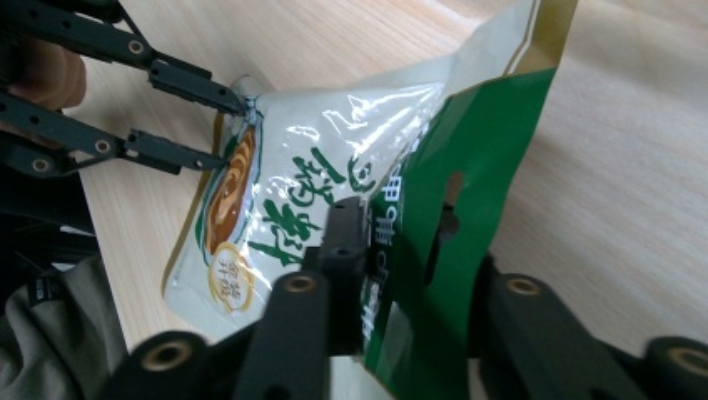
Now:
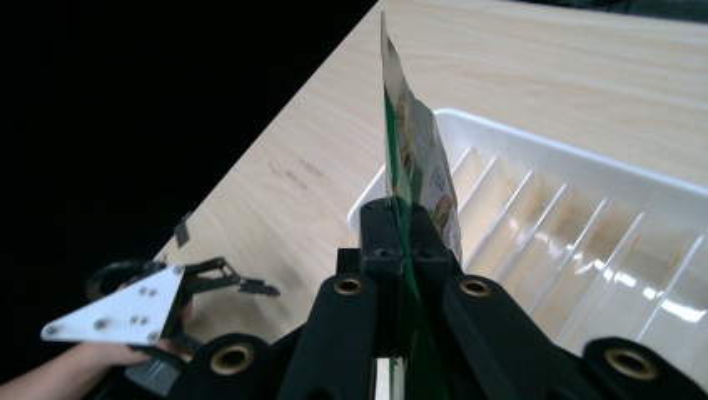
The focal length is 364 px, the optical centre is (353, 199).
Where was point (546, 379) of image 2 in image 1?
on the gripper
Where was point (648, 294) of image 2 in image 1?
out of view
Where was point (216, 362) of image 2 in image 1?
on the gripper
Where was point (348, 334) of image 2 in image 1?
on the gripper
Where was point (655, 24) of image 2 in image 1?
out of view
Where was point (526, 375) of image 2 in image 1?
on the gripper
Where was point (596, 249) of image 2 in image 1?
out of view
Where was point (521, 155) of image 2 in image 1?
out of view
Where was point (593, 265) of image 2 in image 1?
out of view
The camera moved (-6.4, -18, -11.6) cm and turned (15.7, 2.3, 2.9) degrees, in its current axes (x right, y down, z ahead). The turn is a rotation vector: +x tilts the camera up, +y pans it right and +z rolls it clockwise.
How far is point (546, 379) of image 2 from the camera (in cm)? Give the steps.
Match in image 1: it moves with the camera, so can't triangulate
Depth by eye ≈ 4.8 cm
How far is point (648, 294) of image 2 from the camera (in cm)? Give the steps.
Match in image 1: out of view, so can't triangulate
Depth by eye ≈ 24.7 cm
